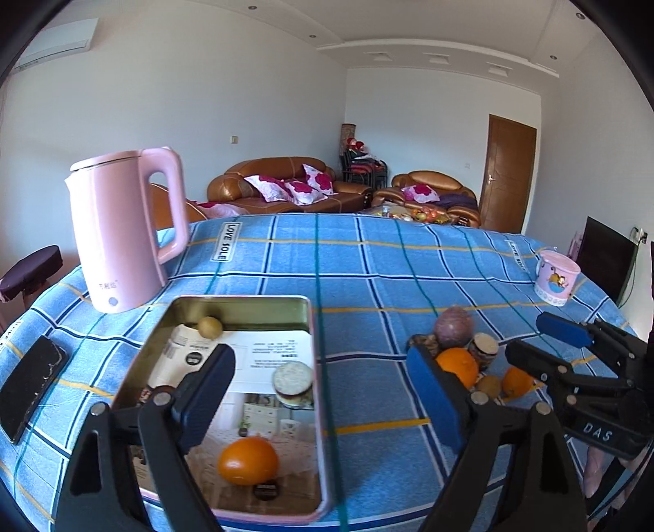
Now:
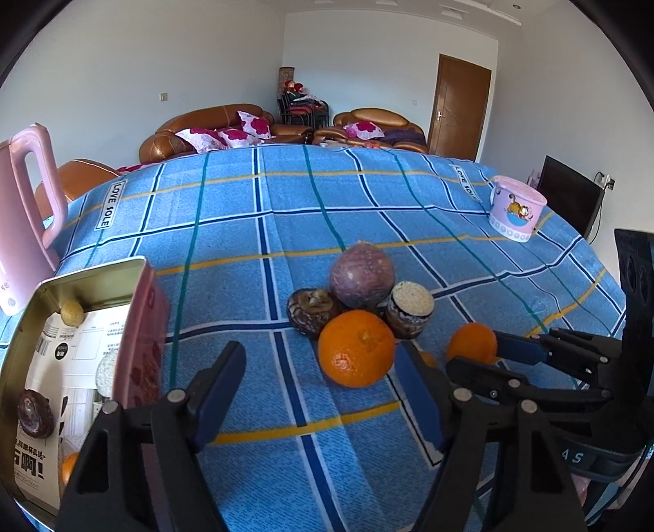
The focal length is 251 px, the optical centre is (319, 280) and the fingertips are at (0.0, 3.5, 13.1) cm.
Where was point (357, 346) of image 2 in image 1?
[460, 367]
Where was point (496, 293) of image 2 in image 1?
[537, 344]
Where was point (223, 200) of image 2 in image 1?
[337, 260]
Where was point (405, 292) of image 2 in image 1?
[482, 339]
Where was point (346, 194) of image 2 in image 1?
[430, 266]
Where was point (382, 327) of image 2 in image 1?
[471, 358]
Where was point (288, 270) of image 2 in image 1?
[400, 321]
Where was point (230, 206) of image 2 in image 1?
[344, 265]
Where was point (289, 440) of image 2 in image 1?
[415, 427]
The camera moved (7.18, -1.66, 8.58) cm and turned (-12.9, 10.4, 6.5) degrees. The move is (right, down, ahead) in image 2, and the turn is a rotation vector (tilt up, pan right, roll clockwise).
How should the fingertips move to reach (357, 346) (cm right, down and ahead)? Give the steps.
Same point in image 1: (460, 367)
Lens distortion: too large to triangulate
Depth by eye ≈ 12.9 cm
Right of the camera = (x - centre x) · depth / focal length = (357 - 319) · 12.9 / 251 = 2.0 cm
Down from the camera = (y - centre y) · depth / focal length = (346 - 280) · 12.9 / 251 = 3.4 cm
From the fingertips = (right, down, depth) - fingertips = (2.0, 3.4, 12.9) - (0.0, 3.5, 13.1) = (2.0, -0.1, -0.2) cm
Is that point where the fingertips would close? maybe
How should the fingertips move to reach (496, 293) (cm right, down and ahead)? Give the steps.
Same point in image 1: (537, 344)
Lens distortion: too large to triangulate
Depth by eye ≈ 20.7 cm
Right of the camera ≈ 17.8 cm
Down from the camera ≈ 1.4 cm
From the fingertips = (right, down, depth) - fingertips = (17.8, 1.4, 20.7) - (0.0, 3.5, 13.1) = (17.8, -2.1, 7.6) cm
Is that point where the fingertips would close? no
